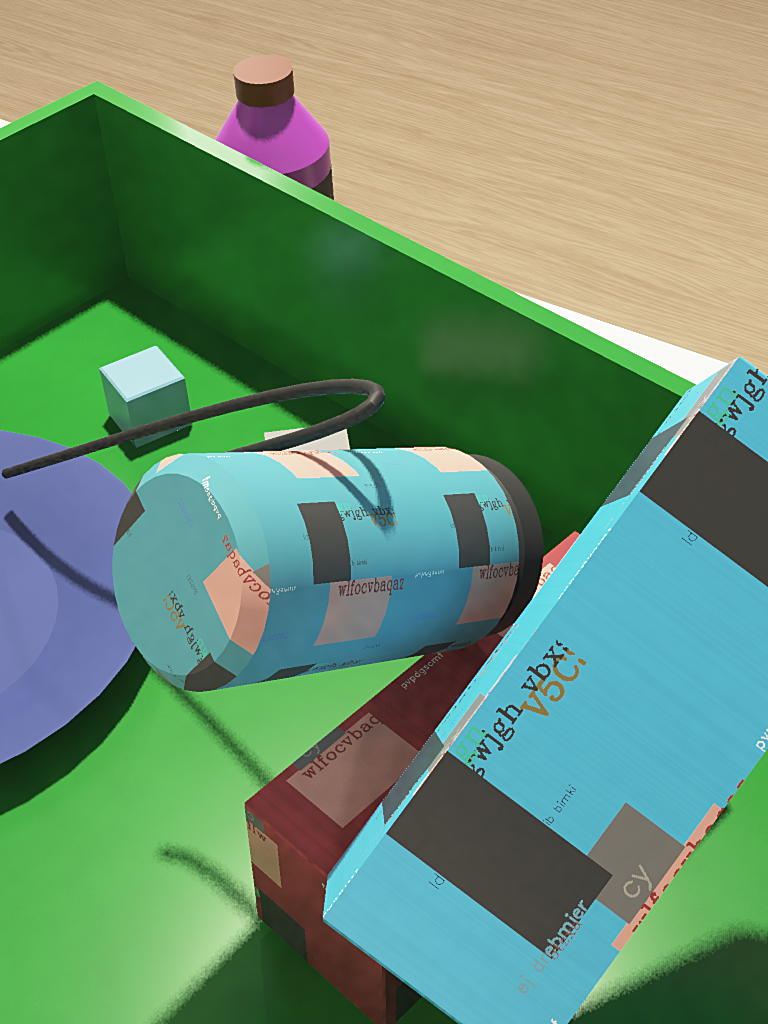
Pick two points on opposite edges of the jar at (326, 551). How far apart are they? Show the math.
Actual size ~ 7.3 cm
Edge pixels: (324, 450), (330, 670)
Size in pixels = sqrt((330 - 324)**2 + (670 - 450)**2) = 220 px
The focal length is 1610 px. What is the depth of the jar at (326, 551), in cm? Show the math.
Distance = focal length * actual size / size in pixels = 1610 * 7.3 / 220 = 53.4 cm
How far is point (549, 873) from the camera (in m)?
0.458
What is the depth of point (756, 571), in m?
0.464
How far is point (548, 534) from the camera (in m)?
0.757
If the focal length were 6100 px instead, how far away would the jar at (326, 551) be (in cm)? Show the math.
Distance = focal length * actual size / size in pixels = 6100 * 7.3 / 220 = 202.4 cm
